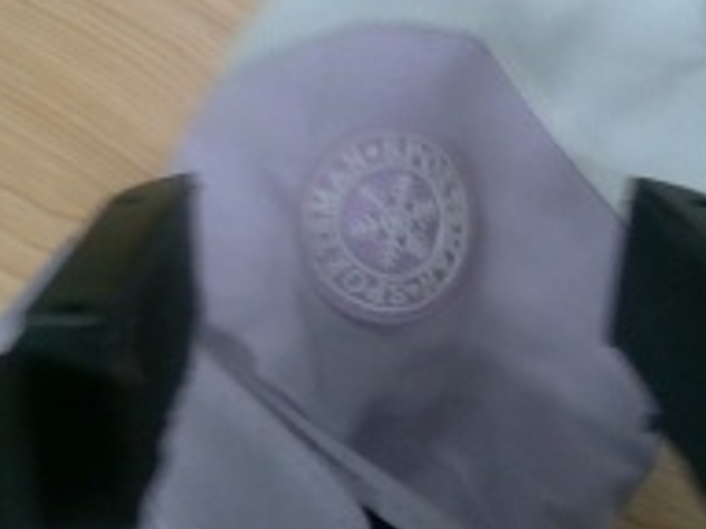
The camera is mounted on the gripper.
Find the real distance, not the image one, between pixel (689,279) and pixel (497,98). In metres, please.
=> 0.041 m
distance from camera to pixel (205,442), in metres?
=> 0.098 m
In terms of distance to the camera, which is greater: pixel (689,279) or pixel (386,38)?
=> Pixel (386,38)
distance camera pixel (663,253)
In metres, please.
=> 0.086 m
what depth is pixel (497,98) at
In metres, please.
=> 0.111 m
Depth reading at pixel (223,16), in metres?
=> 0.225 m
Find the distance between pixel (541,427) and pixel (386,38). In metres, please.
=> 0.056 m
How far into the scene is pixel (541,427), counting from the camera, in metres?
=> 0.100 m
